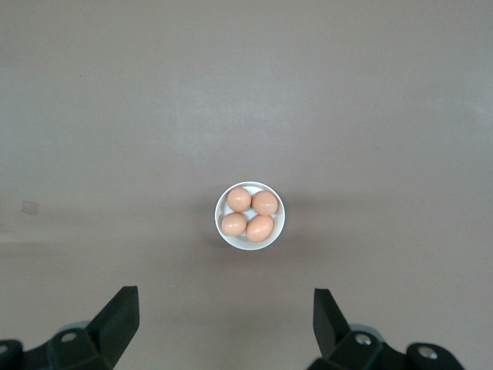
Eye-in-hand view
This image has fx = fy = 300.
To photograph it on a seamless paper sweep, which of the bowl at <239, 242> or the egg at <259, 229> would need the shorter sheet?
[a] the egg [b] the bowl
a
If held right in front of the wrist camera, which would block less of the view, the egg at <259, 229> or the bowl at <239, 242>?
[a] the egg [b] the bowl
a
